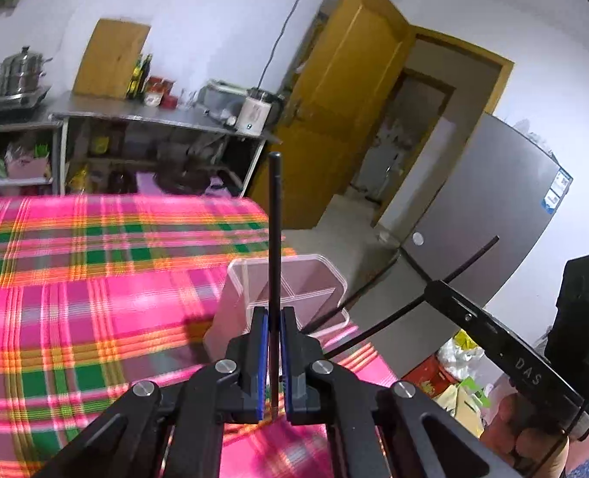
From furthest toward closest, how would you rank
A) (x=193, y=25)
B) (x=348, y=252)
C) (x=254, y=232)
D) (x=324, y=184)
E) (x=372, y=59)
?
1. (x=348, y=252)
2. (x=324, y=184)
3. (x=372, y=59)
4. (x=193, y=25)
5. (x=254, y=232)

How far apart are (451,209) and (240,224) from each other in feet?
2.947

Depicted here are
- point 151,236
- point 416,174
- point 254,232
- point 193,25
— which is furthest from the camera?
point 416,174

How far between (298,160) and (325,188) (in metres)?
0.463

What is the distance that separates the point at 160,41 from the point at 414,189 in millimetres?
2819

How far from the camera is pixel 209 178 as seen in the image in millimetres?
1416

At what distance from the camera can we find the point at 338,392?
67 millimetres

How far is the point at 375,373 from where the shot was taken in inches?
16.25

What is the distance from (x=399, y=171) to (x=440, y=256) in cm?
315.9

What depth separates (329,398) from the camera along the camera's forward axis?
0.070 m

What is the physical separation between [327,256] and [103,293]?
191.2 centimetres

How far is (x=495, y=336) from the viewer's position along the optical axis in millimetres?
111

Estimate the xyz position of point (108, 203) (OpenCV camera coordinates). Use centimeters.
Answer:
(-38.7, -7.8, 45.3)

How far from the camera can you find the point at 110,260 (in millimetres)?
351

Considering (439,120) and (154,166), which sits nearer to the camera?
(154,166)

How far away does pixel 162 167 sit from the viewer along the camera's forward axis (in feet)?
4.438

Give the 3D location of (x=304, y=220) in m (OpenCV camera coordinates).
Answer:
(0.088, -0.156, 2.241)

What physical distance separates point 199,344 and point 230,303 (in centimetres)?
10.7

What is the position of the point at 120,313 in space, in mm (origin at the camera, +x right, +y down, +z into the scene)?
(-235, 101, 294)

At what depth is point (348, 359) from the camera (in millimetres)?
414

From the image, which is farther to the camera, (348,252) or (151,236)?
(348,252)

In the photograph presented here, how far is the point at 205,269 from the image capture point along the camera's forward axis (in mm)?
440
